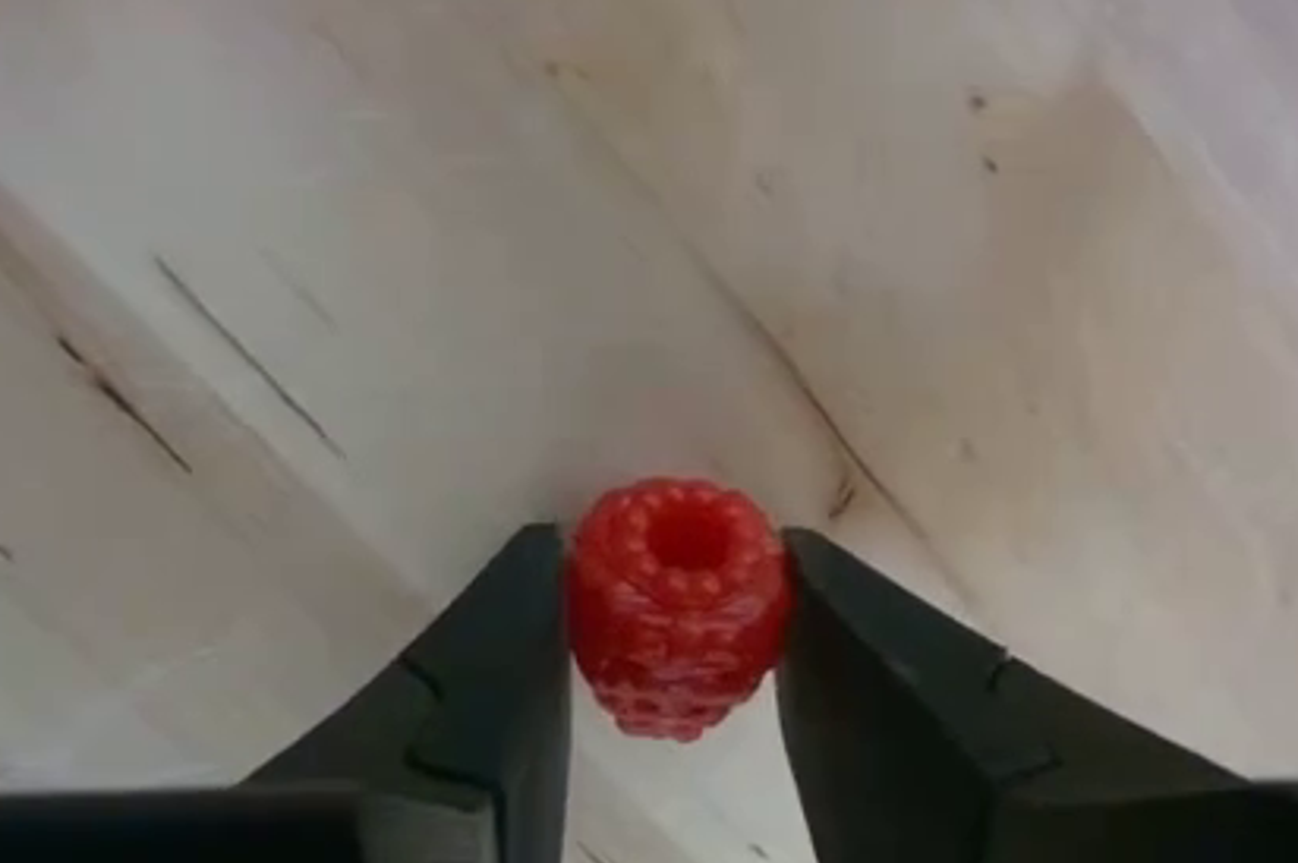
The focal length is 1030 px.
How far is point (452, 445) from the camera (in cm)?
10.9
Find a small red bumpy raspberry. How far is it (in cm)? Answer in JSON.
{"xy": [675, 571], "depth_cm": 9.9}
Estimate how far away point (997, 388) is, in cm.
11.2
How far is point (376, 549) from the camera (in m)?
0.110
